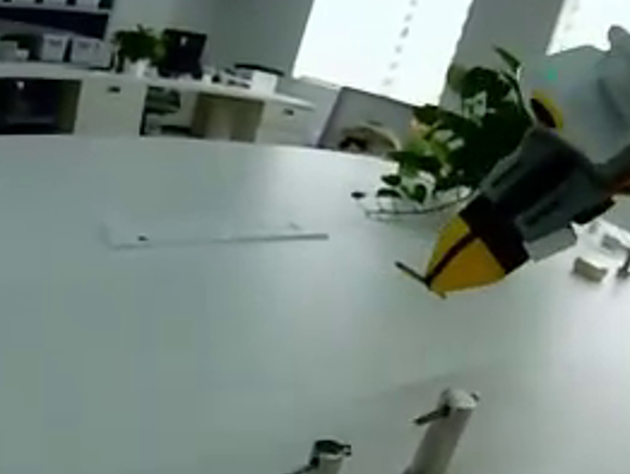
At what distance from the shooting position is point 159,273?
465 millimetres

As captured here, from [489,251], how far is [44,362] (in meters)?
0.296

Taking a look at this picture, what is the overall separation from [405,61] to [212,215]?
3.248 meters

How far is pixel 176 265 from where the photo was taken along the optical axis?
48.6 cm

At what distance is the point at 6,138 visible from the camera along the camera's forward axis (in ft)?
2.817

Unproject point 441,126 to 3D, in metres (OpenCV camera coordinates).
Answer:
(0.223, -0.206, 0.895)

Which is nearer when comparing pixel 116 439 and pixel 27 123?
pixel 116 439

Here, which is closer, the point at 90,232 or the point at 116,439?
the point at 116,439

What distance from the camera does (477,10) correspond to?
9.653ft

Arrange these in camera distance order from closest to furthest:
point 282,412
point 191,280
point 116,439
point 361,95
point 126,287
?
point 116,439, point 282,412, point 126,287, point 191,280, point 361,95

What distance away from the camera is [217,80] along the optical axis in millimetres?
3796

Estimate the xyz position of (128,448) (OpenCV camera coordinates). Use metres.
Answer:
(-0.106, 0.110, 0.249)

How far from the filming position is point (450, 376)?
1.312 ft

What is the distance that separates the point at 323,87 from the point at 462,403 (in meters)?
4.186

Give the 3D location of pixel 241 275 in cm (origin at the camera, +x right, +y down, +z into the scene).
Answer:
(-7.2, 3.6, 49.8)

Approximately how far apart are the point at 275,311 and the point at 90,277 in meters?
0.170

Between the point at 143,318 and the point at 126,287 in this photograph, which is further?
the point at 126,287

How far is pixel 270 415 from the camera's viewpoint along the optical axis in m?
0.305

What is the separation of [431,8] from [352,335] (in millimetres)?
3483

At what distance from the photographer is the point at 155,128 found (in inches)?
172.18

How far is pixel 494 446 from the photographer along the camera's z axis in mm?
318

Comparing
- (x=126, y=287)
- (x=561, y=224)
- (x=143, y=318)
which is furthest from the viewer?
(x=126, y=287)

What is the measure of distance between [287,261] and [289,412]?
26.6 cm
